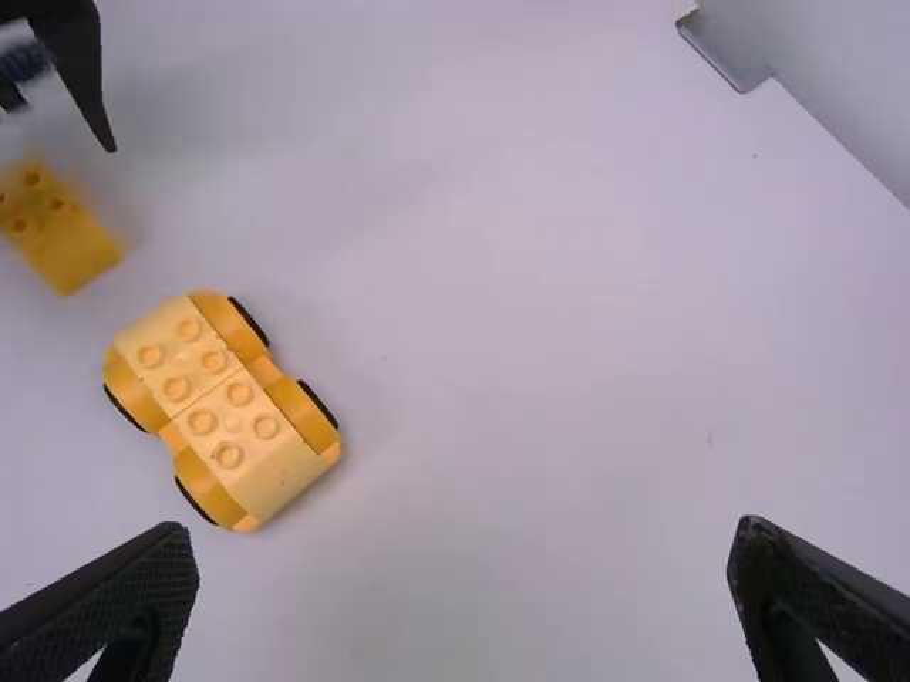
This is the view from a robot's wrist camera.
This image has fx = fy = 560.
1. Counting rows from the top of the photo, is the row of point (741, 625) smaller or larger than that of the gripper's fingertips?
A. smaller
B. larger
B. larger
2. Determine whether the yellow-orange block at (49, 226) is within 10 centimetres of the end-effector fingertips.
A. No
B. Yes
A. No
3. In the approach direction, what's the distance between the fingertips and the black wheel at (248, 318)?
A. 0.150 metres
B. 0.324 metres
A. 0.150 metres
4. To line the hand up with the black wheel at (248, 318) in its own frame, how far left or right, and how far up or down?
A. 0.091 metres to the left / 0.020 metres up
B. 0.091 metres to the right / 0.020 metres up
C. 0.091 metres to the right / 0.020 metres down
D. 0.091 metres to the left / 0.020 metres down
D. 0.091 metres to the left / 0.020 metres down
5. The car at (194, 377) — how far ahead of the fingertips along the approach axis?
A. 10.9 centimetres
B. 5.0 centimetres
A. 10.9 centimetres
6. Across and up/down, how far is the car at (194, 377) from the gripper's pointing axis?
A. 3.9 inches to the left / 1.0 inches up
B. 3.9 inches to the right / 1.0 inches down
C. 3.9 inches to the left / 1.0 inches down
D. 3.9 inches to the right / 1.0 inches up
C. 3.9 inches to the left / 1.0 inches down
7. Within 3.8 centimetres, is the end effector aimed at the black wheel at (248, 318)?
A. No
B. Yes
A. No
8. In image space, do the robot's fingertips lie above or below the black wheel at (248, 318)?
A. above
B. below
B. below
